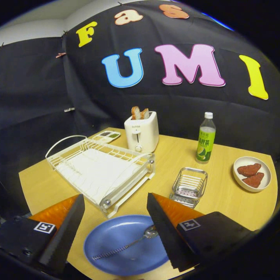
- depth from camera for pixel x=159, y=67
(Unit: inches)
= 23.9
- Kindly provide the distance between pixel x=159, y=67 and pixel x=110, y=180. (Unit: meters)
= 0.704
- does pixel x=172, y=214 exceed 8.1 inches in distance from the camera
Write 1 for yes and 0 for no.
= 0
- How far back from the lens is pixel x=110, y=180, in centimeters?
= 41.3
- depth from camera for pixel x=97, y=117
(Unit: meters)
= 1.007
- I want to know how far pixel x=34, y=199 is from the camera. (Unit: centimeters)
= 31.4
